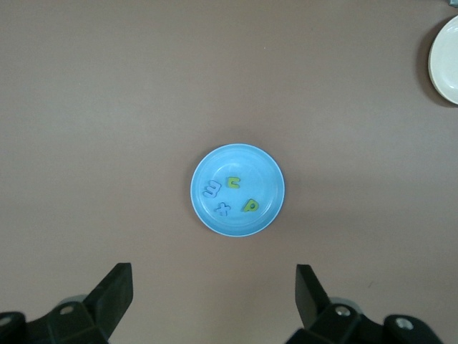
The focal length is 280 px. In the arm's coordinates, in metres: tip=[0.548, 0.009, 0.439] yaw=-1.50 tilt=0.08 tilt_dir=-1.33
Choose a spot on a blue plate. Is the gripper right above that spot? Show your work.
Blue plate: at (237, 183)
Going straight down, the gripper lands at: (210, 189)
Error right in the picture ≈ 0.060 m
Error up in the picture ≈ 0.012 m
Picture right, in the arm's axes = (cos(yaw), sin(yaw)) = (cos(-1.50), sin(-1.50)) = (0.071, -0.997)
Picture up, in the arm's axes = (-sin(yaw), cos(yaw)) = (0.997, 0.071)
Move = error right * picture right + error up * picture up = 0.060 * (0.071, -0.997) + 0.012 * (0.997, 0.071) = (0.016, -0.059) m
New position = tip + move = (0.548, 0.009) + (0.016, -0.059) = (0.564, -0.050) m
Distance to move = sqrt(0.016^2 + (-0.059)^2) = 0.061 m
Lined up (within 0.02 m)? 0.061 >= 0.02, so no
